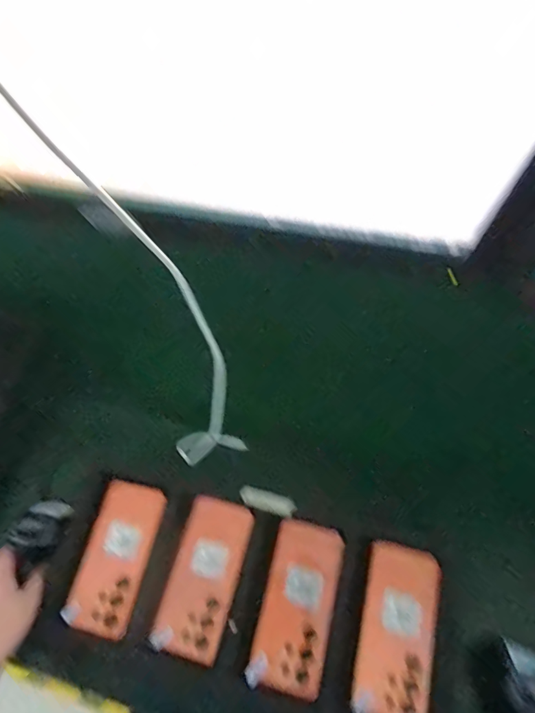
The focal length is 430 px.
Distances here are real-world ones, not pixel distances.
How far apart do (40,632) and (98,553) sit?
100 mm

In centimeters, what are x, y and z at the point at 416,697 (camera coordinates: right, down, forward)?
(16.1, 36.9, 46.5)

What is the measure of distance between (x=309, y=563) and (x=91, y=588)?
271 millimetres

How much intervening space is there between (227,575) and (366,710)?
20.1 centimetres

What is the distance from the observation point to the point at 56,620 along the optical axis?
519 millimetres

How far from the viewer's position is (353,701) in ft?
1.503

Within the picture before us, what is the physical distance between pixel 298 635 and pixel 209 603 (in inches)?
4.38

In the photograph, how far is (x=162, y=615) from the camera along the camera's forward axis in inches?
20.39

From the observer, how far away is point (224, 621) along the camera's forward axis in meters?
0.509

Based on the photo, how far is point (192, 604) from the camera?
51.7 cm

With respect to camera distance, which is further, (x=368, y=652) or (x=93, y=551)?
(x=93, y=551)

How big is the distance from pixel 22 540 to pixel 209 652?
265 mm

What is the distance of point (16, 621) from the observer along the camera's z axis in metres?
0.491

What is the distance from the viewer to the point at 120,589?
54.0 cm

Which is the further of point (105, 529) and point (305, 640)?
point (105, 529)

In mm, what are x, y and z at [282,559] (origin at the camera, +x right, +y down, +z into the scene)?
(18, 253, 535)

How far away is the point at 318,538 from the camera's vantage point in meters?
0.544

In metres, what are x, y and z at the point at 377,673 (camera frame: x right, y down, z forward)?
(0.122, 0.354, 0.480)

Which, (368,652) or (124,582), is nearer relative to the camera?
(368,652)

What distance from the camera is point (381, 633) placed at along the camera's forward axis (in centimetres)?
49.8

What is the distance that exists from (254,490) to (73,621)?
0.265 m
